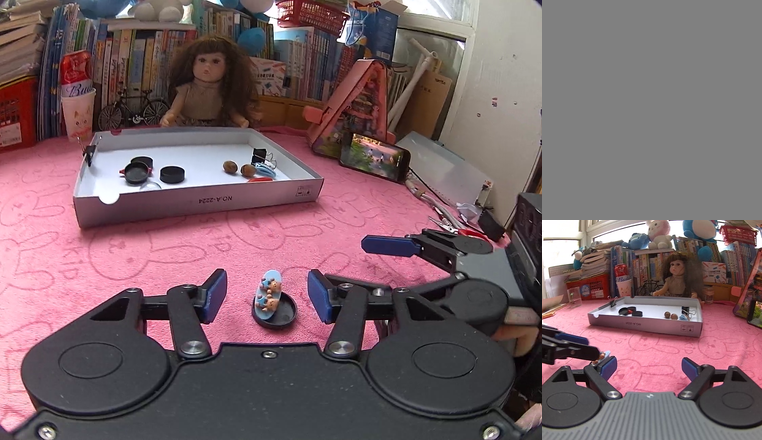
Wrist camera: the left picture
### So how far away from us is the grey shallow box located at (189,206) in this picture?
0.253 m

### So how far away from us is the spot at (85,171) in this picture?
0.252 m

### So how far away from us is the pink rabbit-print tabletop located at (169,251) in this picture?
0.210 m

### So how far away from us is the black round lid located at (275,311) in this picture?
0.173 m

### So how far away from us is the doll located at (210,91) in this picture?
0.462 m

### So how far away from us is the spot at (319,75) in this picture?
0.676 m

